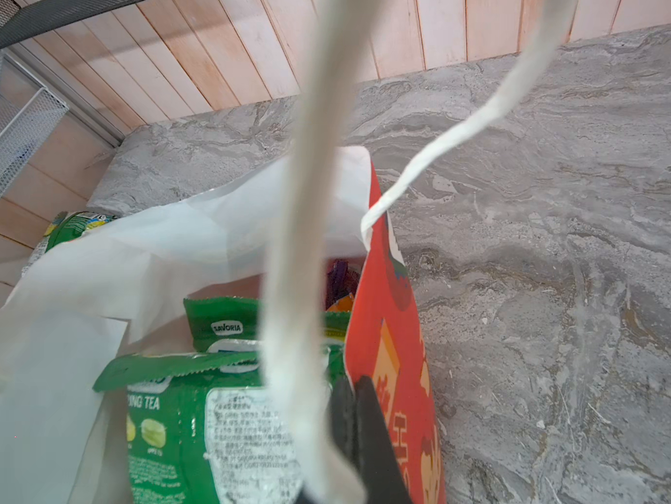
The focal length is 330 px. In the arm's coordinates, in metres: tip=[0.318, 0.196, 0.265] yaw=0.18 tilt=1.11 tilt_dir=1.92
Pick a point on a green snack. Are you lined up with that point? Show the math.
Green snack: at (209, 450)
Where the gripper would land if lowered vertically: (441, 434)
Gap right in the image ≈ -0.080 m
Gap up in the image ≈ -0.012 m
Image right, in the arm's axes = (cos(yaw), sin(yaw)) = (cos(0.18), sin(0.18)) = (0.984, 0.179)
Image up, in the arm's axes = (-sin(yaw), cos(yaw)) = (-0.179, 0.984)
Move = gap right * image right + gap up * image up = -0.080 * (0.984, 0.179) + (-0.012) * (-0.179, 0.984) = (-0.077, -0.026) m
Goal = tip + move = (0.318, 0.196) + (-0.077, -0.026) = (0.241, 0.170) m
Distance to move = sqrt((-0.077)^2 + (-0.026)^2) = 0.081 m
Lined up (within 0.02 m)? 0.081 >= 0.02, so no
